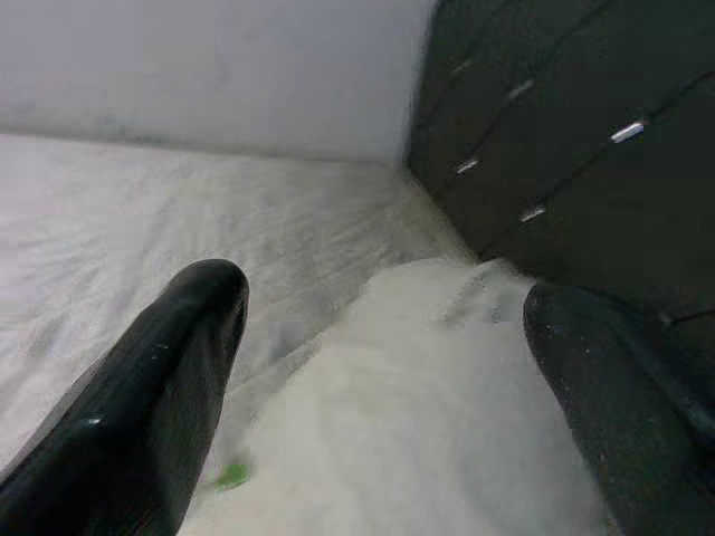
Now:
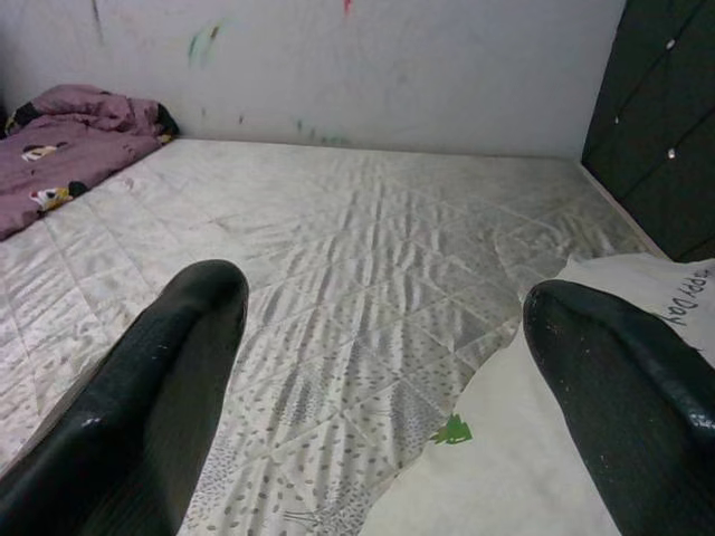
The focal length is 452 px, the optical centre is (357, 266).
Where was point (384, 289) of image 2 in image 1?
hidden
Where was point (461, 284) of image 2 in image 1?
[278, 295]
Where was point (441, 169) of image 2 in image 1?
[266, 172]
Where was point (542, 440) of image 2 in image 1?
[322, 475]
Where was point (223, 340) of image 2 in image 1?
on the gripper
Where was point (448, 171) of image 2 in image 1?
[273, 175]
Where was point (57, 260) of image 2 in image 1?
out of view
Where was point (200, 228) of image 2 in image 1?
out of view
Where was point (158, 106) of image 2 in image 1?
out of view
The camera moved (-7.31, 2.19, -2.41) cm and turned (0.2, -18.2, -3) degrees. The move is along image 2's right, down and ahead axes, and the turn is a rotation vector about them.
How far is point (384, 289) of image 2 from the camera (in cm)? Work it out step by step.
In image 1: hidden, so can't triangulate
Estimated depth ≈ 76.1 cm
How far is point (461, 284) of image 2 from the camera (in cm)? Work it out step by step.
In image 1: (278, 295)
Lens distortion: small
Corrected for the turn = (278, 295) rotated by (-0.2, 18.2, 3) degrees = (421, 296)
Shift in x = 421 - 461 = -40 px
Pixels from centre = 421 - 357 = 64 px
Depth = (focal length · move right - pixels from centre · move ahead) / shift = (452 · (-7.31) - 64 · (-2.41)) / (-40) = (-3304.12 - (-154.24)) / (-40) = -3149.88 / (-40) = 78.7 cm
